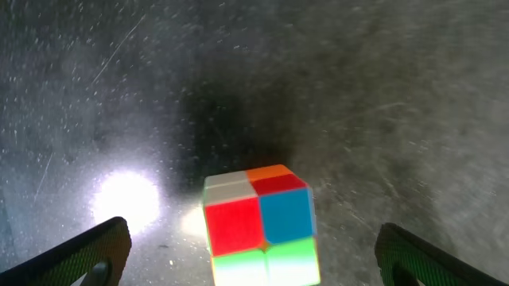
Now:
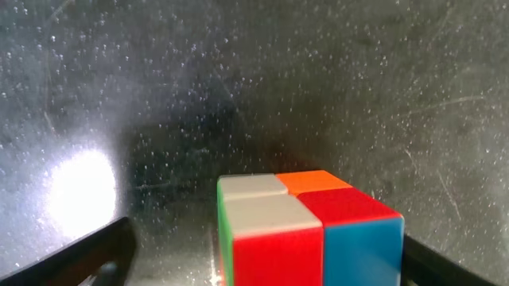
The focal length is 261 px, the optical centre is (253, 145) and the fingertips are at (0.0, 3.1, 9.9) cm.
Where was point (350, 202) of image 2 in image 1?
[280, 182]
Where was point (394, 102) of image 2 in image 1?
[331, 113]
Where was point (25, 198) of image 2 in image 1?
[82, 195]
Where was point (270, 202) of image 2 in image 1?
[233, 187]
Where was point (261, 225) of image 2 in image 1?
[223, 197]
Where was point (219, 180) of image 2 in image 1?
[207, 177]
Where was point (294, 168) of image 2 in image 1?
[260, 166]
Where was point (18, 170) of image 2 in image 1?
[78, 178]
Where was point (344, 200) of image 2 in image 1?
[278, 181]
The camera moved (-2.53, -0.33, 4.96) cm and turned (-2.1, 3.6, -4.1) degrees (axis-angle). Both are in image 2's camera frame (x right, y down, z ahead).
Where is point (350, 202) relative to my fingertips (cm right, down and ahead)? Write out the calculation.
Same point in image 1: (280, 182)
Lens distortion: small
With the camera's turn undone = (280, 182) rotated by (2.1, -3.6, 4.1) degrees = (261, 173)
Disparity in x = 261 − 350 = -89 px
Pixels from centre = 261 − 253 = 8 px
Depth = (focal length × move right − pixels from centre × move ahead) / disparity = (261 × (-2.53) − 8 × 4.96) / (-89) = (-660.33 − 39.68) / (-89) = -700.01 / (-89) = 7.9 cm
Right of the camera = (x − centre x) × depth / focal length = (350 − 253) × 7.9 / 261 = 2.9 cm
Down from the camera = (y − centre y) × depth / focal length = (202 − 145) × 7.9 / 261 = 1.7 cm
From the fingertips = (right, down, depth) − fingertips = (2.9, 1.7, 7.9) − (0.0, 3.1, 9.9) = (2.9, -1.4, -2.0) cm
Would closing now pinch that exact spot? no
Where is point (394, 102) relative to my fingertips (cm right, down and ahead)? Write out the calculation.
Same point in image 1: (331, 113)
Lens distortion: small
With the camera's turn undone = (331, 113) rotated by (2.1, -3.6, 4.1) degrees = (316, 109)
Disparity in x = 316 − 394 = -78 px
Pixels from centre = 316 − 253 = 63 px
Depth = (focal length × move right − pixels from centre × move ahead) / disparity = (261 × (-2.53) − 63 × 4.96) / (-78) = (-660.33 − 312.48) / (-78) = -972.81 / (-78) = 12.5 cm
Right of the camera = (x − centre x) × depth / focal length = (394 − 253) × 12.5 / 261 = 6.8 cm
Down from the camera = (y − centre y) × depth / focal length = (102 − 145) × 12.5 / 261 = -2.1 cm
From the fingertips = (right, down, depth) − fingertips = (6.8, -2.1, 12.5) − (0.0, 3.1, 9.9) = (6.8, -5.2, 2.6) cm
Would closing now pinch that exact spot? no
